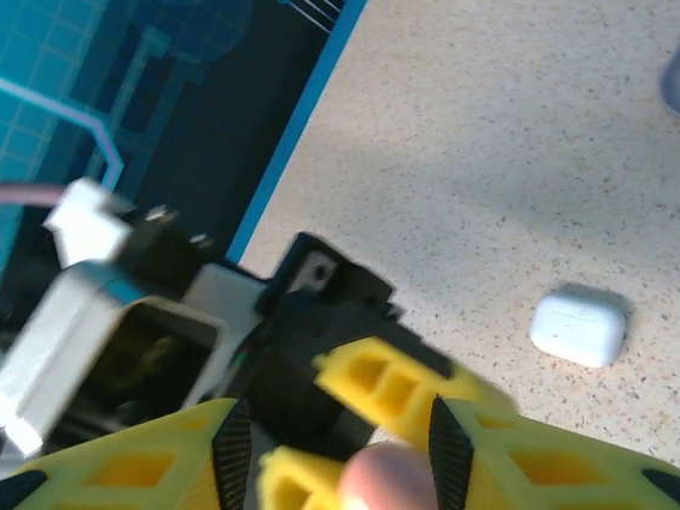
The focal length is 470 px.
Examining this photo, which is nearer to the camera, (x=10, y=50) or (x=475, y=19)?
(x=475, y=19)

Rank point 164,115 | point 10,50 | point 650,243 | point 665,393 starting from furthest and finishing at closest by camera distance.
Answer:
point 164,115
point 10,50
point 650,243
point 665,393

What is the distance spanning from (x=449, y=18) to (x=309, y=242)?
482 mm

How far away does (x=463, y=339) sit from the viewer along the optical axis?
0.41 metres

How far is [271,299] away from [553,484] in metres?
0.11

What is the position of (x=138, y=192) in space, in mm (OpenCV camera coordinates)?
(-302, -94, 692)

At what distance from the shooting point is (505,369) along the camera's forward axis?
370mm

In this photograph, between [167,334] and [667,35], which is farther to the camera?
[667,35]

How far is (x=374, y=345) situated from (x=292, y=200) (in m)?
0.56

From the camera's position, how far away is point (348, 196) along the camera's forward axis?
580 millimetres

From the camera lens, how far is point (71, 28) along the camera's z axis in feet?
1.90

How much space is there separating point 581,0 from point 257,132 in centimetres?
48.9

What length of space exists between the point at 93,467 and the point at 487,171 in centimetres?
42.4

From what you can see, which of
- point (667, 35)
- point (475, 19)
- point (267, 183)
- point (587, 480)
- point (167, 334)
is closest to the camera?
point (587, 480)

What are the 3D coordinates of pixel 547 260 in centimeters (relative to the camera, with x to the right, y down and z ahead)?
(16.4, 0.4, 37.1)

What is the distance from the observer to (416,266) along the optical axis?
468 millimetres

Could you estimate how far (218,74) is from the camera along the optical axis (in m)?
0.69

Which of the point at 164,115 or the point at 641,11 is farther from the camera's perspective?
the point at 164,115

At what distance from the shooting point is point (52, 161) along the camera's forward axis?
0.62m

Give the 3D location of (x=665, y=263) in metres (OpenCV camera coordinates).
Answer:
(0.215, 0.006, 0.311)

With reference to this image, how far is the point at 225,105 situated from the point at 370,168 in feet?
0.94

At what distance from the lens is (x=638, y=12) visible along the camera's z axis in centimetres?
37.3

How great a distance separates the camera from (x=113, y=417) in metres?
0.11
